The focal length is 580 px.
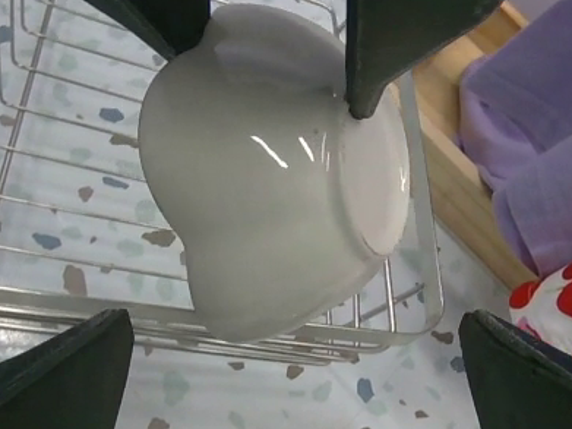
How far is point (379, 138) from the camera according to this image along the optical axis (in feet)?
0.519

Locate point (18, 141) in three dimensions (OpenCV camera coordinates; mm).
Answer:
(-163, -44, 357)

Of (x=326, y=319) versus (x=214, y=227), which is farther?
(x=326, y=319)

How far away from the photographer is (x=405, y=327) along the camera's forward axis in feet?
1.294

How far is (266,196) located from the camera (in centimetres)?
13.4

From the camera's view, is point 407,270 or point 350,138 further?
point 407,270

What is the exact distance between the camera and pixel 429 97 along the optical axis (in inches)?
20.58

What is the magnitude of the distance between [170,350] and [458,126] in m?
0.331

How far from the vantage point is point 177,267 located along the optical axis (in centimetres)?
35.4

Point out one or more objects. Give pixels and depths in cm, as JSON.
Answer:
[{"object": "white bowl", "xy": [258, 174], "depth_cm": 13.3}]

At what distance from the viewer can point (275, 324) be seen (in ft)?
0.492

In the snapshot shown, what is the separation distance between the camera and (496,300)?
439 millimetres

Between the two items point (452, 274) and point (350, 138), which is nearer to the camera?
point (350, 138)

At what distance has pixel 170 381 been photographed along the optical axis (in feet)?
1.036

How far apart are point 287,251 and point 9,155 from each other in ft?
0.886

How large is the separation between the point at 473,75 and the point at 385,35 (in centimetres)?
24.8

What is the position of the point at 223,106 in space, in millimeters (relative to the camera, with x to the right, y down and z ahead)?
(-14, -25, 134)

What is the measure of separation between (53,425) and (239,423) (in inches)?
9.02
